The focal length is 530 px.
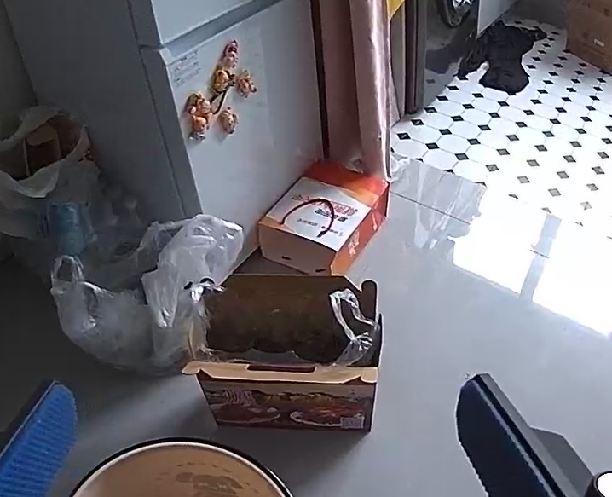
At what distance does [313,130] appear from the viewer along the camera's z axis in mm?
1274

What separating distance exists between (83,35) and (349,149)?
2.321 ft

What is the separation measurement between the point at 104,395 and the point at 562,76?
199.9 cm

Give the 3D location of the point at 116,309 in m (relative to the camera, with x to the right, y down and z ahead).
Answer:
(-0.356, 0.116, 0.940)

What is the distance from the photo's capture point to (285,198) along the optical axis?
1247 mm

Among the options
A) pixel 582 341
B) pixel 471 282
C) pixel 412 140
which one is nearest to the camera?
pixel 582 341

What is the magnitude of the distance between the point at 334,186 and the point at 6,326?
87.5 cm

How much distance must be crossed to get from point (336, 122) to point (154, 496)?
98.9cm

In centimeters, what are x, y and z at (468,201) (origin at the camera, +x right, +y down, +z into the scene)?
(43.9, -12.4, 136.4)

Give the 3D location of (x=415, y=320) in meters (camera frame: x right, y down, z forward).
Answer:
(0.233, 0.154, 1.091)

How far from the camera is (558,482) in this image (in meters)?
0.072

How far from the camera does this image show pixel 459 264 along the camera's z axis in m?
1.200

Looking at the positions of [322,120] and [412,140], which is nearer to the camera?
[322,120]

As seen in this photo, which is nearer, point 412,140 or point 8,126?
point 8,126

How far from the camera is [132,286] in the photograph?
0.993 m

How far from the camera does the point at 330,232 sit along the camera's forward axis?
45.13 inches

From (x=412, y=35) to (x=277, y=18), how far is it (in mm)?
647

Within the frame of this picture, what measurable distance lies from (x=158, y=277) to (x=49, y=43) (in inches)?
22.30

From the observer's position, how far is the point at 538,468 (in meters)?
0.077

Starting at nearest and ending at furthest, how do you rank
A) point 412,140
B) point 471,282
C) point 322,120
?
1. point 471,282
2. point 322,120
3. point 412,140

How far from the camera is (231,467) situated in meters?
0.498

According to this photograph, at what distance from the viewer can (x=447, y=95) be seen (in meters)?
1.792

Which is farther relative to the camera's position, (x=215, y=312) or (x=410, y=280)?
(x=410, y=280)
